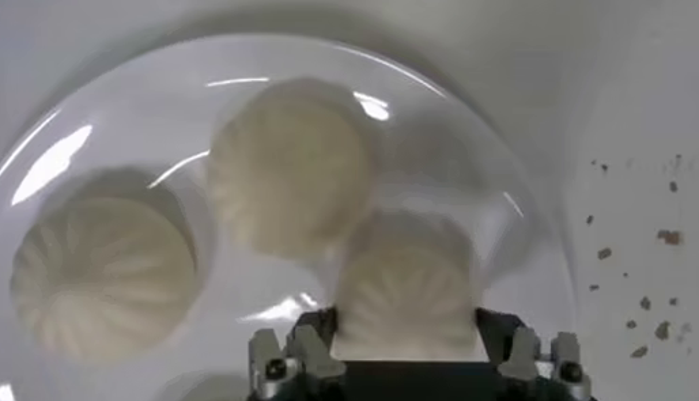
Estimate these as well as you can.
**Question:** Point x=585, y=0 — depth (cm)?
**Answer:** That's 24.4 cm.

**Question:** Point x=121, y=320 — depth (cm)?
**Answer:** That's 20.3 cm.

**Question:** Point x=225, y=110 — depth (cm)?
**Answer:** That's 23.1 cm.

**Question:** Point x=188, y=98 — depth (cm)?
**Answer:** That's 22.8 cm.

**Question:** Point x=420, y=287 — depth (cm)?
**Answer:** That's 22.5 cm.

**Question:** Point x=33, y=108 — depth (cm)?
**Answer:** That's 25.1 cm.

